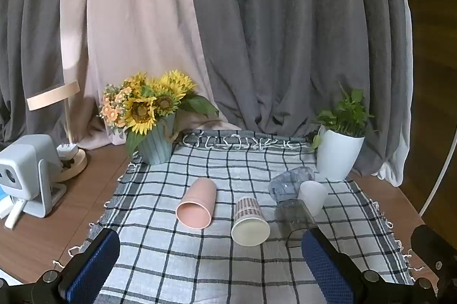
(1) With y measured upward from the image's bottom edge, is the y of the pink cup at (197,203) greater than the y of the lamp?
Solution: no
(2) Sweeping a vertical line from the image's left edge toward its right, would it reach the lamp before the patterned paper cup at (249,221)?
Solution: yes
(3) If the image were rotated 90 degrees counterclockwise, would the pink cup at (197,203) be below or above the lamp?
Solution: above
